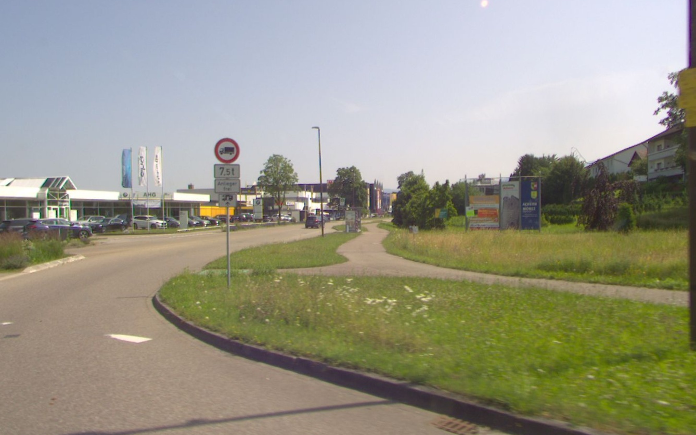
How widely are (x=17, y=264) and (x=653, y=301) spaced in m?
18.9

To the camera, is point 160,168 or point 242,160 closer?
point 242,160

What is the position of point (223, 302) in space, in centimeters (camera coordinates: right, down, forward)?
(-237, 155, 967)

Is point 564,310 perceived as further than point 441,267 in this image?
No

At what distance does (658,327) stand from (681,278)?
5335 mm

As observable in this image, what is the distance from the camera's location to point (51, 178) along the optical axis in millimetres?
56694

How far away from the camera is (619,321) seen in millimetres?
7240

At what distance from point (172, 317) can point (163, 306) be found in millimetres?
1016

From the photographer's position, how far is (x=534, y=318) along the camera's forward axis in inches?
276

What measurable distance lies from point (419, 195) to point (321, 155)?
849 inches

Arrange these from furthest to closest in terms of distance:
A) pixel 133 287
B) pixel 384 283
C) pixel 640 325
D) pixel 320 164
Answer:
pixel 320 164, pixel 133 287, pixel 384 283, pixel 640 325

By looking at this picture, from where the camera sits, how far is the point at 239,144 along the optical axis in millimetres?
12016

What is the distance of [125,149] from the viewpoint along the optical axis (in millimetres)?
48224

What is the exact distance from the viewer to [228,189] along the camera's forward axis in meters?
11.9

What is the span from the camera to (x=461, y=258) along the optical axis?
17.4 m

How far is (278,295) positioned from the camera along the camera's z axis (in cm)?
937

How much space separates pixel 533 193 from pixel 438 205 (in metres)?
10.7

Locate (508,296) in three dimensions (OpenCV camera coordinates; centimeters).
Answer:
(287, 137, 921)

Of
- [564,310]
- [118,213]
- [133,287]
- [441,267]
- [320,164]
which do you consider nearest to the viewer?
[564,310]

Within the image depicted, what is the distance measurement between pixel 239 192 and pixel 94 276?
21.6 ft

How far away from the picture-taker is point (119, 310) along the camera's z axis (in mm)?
9360

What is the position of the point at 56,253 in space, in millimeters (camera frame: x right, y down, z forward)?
(-12303, 1434, 21296)
